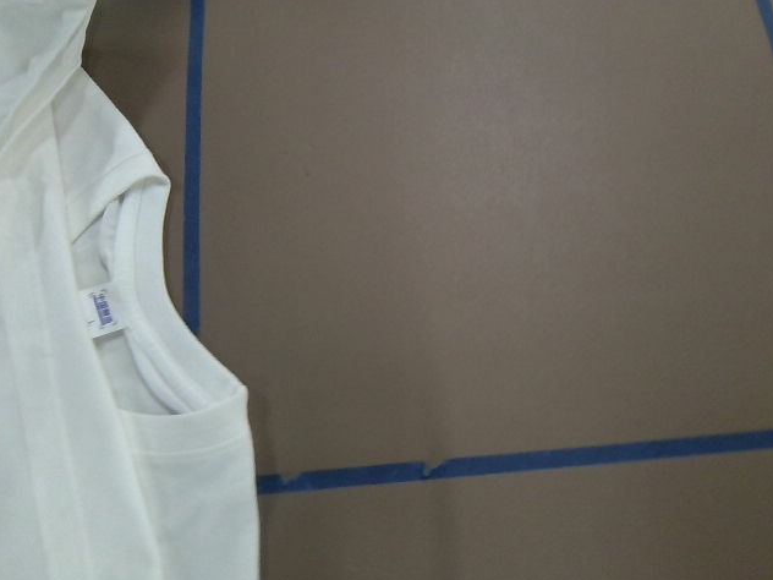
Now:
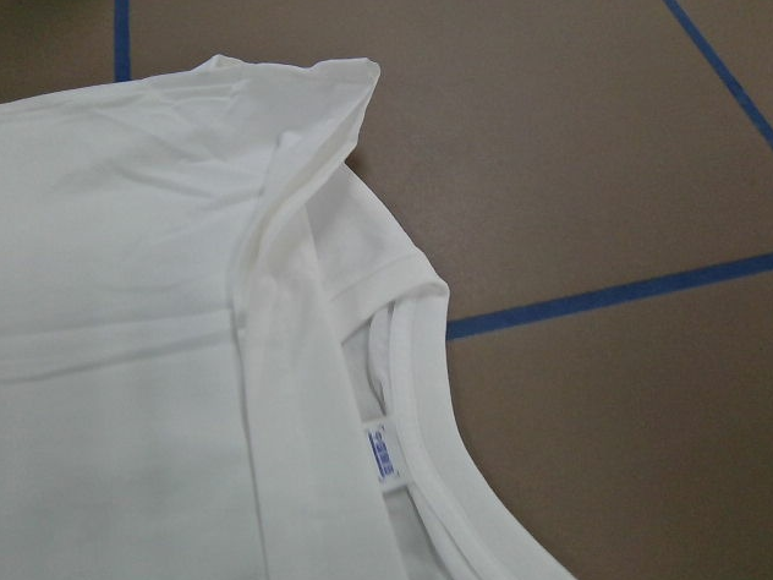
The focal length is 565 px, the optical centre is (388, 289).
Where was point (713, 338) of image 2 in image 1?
[728, 514]
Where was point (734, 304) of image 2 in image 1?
[760, 480]
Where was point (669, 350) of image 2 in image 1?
[679, 521]
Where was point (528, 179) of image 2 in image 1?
[580, 307]
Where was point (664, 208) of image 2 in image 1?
[716, 359]
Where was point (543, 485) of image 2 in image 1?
out of view
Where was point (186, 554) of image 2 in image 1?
out of view
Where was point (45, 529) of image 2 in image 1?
out of view
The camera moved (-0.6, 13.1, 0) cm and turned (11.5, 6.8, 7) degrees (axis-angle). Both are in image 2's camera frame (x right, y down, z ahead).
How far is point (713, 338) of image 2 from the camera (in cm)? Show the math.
Same point in image 1: (728, 514)
Lens distortion: small
With the camera's turn undone = (728, 514) rotated by (-11.5, -6.8, -7) degrees = (701, 595)
Shift in y = 595 - 338 = 257 px
Pixels from centre = 595 - 289 = 306 px
Depth = (focal length × move down - pixels from centre × move ahead) / shift = (565 × 13.1 - 306 × 0) / 257 = (7401.5 - 0) / 257 = 7401.5 / 257 = 28.8 cm
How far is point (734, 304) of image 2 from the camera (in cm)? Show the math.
Same point in image 1: (760, 480)
Lens distortion: small
With the camera's turn undone = (760, 480) rotated by (-11.5, -6.8, -7) degrees = (723, 552)
Shift in y = 552 - 304 = 248 px
Pixels from centre = 552 - 289 = 263 px
Depth = (focal length × move down - pixels from centre × move ahead) / shift = (565 × 13.1 - 263 × 0) / 248 = (7401.5 - 0) / 248 = 7401.5 / 248 = 29.8 cm
